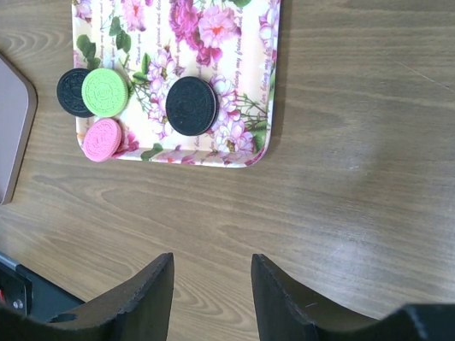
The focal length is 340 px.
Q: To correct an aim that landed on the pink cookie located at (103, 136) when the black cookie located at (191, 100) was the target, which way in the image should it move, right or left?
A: right
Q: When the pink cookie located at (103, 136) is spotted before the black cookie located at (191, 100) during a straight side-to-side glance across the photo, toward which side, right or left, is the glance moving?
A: right
